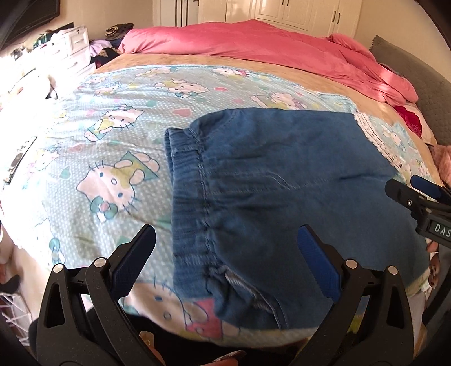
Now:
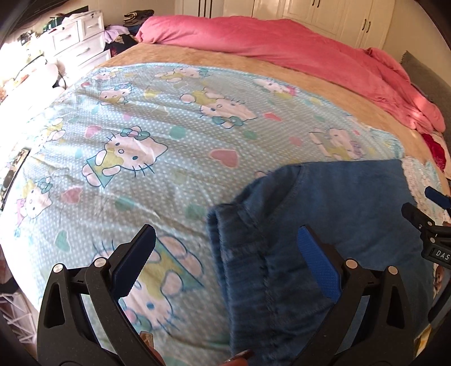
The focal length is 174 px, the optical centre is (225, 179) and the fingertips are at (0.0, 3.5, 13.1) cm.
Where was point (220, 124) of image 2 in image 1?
[180, 96]
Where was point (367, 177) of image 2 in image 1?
[304, 119]
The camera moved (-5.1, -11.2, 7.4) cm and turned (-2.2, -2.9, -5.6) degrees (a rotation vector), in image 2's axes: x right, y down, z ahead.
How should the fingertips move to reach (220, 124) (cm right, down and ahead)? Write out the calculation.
Match in image 1: (180, 96)
Lens distortion: too large to triangulate
Depth by eye ≈ 24.8 cm
Right of the camera ≈ -0.7 cm
Down from the camera ≈ -8.2 cm
From the fingertips = (right, down, depth) - fingertips = (-0.7, -8.2, 24.8) - (0.0, 3.5, 13.1) = (-0.7, -11.7, 11.7) cm
Between the fingers? no
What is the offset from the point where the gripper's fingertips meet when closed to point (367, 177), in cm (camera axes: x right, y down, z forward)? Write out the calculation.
Match in image 1: (304, 119)
Lens distortion: too large to triangulate
Depth by eye ≈ 21.8 cm
Right of the camera ≈ 23.5 cm
Down from the camera ≈ -0.4 cm
From the fingertips = (right, down, depth) - fingertips = (23.5, -0.4, 21.8) - (0.0, 3.5, 13.1) = (23.5, -3.9, 8.7) cm
Between the fingers? no
